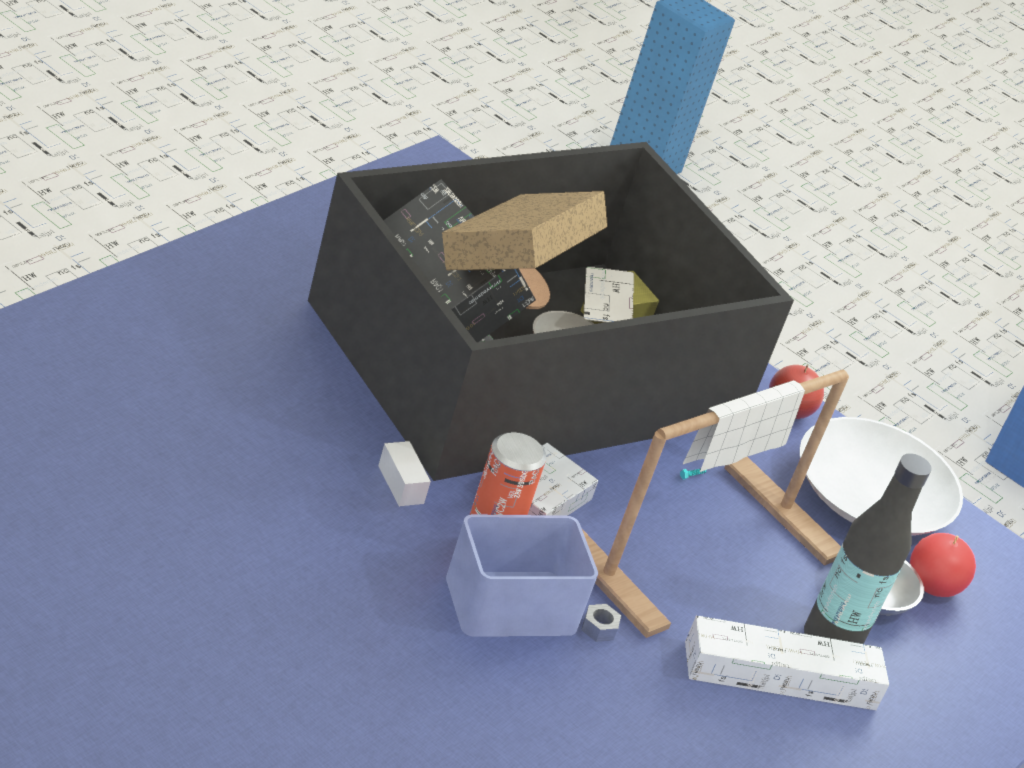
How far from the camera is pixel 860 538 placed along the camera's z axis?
1955 mm

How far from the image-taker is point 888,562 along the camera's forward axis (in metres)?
1.953

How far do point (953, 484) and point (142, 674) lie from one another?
3.037ft

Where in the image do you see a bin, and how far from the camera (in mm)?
[521,557], 1999 mm

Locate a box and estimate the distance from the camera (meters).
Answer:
(524, 231), 2.034 meters

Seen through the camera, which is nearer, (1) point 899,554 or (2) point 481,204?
(1) point 899,554

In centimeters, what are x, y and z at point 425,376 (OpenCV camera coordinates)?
(-8.6, -0.7, 207.3)

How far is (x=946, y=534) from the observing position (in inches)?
83.97

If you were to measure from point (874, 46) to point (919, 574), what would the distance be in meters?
2.610

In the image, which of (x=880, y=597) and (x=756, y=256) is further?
(x=756, y=256)

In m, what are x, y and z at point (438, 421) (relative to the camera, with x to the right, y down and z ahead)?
(-0.073, 0.037, 2.063)

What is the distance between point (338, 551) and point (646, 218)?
62.3cm

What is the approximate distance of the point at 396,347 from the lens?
2.115m

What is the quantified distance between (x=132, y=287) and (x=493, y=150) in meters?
1.663

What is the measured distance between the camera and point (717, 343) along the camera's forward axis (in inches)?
85.75

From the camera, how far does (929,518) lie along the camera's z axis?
2.221 m

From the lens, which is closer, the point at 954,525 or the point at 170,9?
the point at 954,525

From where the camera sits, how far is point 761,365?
7.363 feet

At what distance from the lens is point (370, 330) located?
84.95 inches
